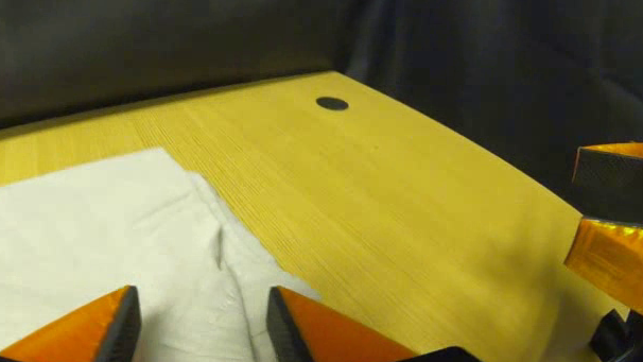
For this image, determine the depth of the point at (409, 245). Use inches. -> 12.7
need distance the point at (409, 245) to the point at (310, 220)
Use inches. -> 4.0
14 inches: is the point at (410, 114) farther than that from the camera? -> yes
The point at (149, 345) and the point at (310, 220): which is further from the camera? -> point at (310, 220)
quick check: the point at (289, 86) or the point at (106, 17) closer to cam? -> point at (106, 17)
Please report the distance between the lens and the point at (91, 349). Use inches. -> 3.2
